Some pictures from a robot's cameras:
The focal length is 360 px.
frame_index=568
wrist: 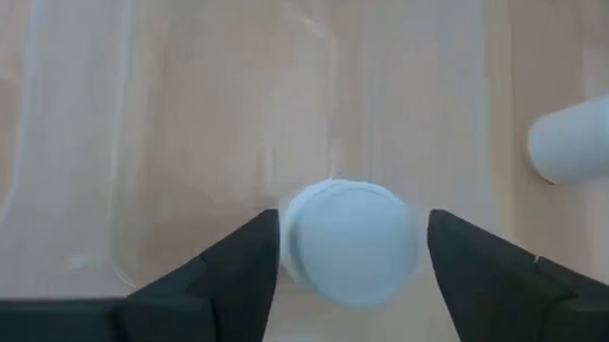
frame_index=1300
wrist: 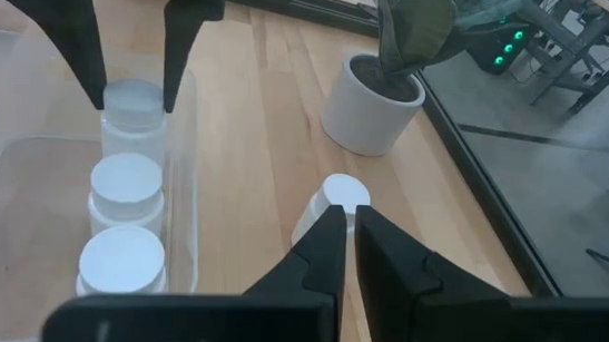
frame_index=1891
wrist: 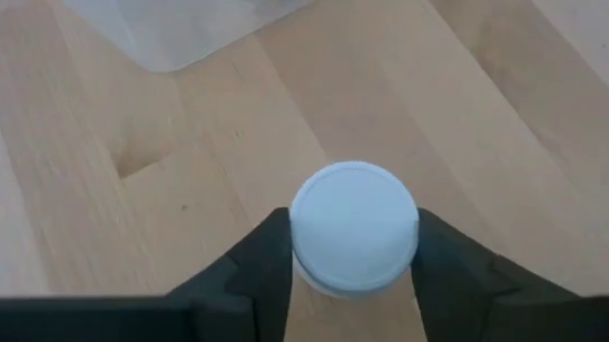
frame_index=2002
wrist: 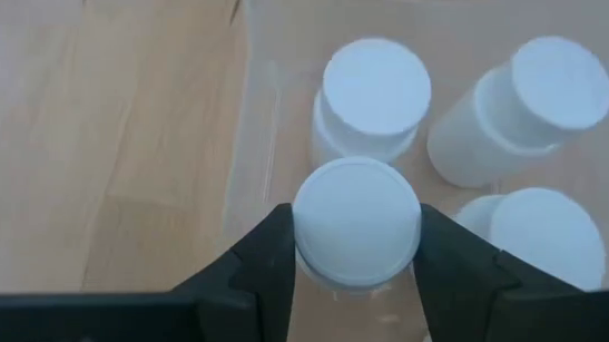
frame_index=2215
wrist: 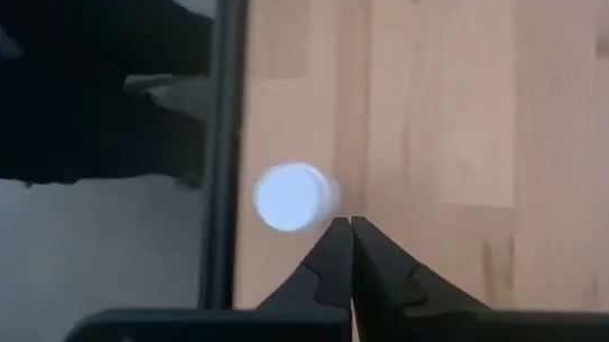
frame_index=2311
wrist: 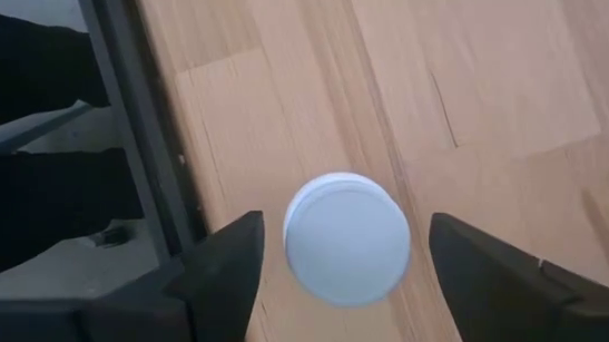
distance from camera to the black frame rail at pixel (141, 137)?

0.17 metres.

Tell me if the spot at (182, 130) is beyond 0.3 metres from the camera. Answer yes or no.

No.

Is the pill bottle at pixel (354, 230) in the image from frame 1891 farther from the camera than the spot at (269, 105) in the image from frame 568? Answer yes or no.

No.

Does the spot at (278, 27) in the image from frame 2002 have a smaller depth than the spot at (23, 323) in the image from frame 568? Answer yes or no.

No.

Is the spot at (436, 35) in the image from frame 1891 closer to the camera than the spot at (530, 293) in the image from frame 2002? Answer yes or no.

No.

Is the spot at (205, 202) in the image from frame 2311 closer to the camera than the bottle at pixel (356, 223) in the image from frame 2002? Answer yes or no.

No.

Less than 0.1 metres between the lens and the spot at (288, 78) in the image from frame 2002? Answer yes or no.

No.

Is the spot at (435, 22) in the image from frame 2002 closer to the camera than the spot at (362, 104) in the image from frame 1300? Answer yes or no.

Yes.

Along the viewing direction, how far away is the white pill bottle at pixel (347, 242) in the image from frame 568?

0.10 metres.

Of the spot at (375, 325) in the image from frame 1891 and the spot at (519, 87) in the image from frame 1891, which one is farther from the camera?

The spot at (519, 87) in the image from frame 1891.

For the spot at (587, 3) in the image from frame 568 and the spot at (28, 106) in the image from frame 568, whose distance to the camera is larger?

The spot at (587, 3) in the image from frame 568.

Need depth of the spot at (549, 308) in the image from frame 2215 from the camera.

0.22 metres.

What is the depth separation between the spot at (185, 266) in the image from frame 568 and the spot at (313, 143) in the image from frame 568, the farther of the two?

0.10 metres.

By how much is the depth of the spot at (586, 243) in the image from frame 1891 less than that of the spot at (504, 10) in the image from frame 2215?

0.08 metres.

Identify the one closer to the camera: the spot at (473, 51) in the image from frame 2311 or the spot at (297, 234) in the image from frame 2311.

The spot at (297, 234) in the image from frame 2311.

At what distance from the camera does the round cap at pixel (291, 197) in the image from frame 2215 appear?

0.19 metres.

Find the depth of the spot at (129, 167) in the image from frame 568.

0.16 metres.

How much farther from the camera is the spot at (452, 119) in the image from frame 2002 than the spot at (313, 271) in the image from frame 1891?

0.06 metres.

